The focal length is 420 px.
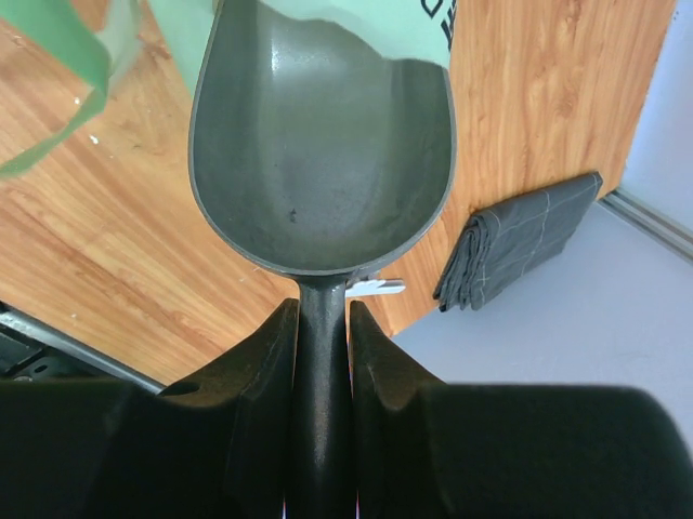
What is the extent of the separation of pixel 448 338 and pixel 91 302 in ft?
1.684

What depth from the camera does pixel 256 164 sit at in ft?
0.480

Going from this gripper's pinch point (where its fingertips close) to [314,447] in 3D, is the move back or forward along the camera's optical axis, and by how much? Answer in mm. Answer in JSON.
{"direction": "back", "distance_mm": 50}

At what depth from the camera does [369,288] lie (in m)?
0.522

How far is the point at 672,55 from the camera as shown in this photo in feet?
1.685

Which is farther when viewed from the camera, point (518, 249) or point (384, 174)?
point (518, 249)

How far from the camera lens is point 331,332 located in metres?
0.118

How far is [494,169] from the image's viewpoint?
0.502 metres

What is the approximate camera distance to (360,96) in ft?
0.506

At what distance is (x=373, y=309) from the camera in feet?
1.892

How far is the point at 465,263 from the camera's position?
58.3 centimetres

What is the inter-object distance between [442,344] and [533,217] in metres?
0.244

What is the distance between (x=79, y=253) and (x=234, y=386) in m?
0.310

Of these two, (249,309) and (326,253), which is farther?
(249,309)

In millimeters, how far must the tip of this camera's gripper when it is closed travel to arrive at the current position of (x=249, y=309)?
327

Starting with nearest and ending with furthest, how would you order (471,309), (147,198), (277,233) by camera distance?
(277,233) → (147,198) → (471,309)

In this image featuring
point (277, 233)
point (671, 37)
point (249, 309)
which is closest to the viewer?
point (277, 233)

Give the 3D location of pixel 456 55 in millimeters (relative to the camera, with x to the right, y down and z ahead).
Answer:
(100, -178, 369)

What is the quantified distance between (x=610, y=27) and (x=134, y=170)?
48.4 centimetres

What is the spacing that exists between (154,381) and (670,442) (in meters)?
0.504

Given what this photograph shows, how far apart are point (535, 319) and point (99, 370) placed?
0.600 meters

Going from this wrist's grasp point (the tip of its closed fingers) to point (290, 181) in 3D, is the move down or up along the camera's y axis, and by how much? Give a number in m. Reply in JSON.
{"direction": "up", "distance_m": 0.046}

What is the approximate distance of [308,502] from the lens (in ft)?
0.309

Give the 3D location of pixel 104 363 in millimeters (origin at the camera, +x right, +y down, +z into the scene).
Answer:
(-234, 105, 409)

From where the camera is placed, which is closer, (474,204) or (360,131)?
(360,131)

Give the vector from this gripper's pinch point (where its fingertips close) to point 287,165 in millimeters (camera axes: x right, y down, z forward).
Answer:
(-14, -52, 2)

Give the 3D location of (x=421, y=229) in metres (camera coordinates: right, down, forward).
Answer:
(0.023, -0.008, 0.123)
